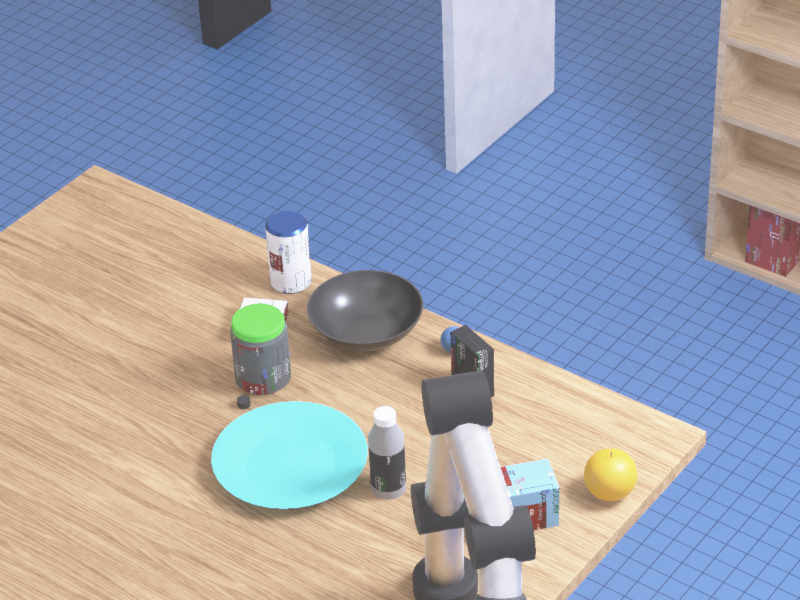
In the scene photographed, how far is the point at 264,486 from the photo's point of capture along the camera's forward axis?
318.8 cm

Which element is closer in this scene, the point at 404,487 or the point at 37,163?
the point at 404,487

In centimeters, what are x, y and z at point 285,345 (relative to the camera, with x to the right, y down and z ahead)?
(-17.2, 6.8, 331.5)

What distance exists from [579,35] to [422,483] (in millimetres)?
3023

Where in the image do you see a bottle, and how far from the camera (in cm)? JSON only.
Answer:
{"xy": [386, 455], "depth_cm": 310.9}

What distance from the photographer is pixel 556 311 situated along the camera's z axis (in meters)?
4.88

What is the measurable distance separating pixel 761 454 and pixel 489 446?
6.434ft

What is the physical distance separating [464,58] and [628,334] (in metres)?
0.79

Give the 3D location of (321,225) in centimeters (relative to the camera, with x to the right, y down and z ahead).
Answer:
(-18.3, -17.4, 515.5)

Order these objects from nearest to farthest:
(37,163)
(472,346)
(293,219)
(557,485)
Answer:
1. (557,485)
2. (472,346)
3. (293,219)
4. (37,163)

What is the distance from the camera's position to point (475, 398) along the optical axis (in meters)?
2.62

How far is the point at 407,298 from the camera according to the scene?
346.9cm

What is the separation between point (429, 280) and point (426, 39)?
1007 millimetres

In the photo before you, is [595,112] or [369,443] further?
[595,112]

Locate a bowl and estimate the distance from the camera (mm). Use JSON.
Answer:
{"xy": [365, 309], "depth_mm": 3491}

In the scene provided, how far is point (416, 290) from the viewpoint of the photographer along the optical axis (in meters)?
3.45

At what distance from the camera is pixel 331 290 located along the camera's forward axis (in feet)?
11.42

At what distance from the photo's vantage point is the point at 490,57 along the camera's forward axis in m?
5.22

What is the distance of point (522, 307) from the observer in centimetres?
489.6
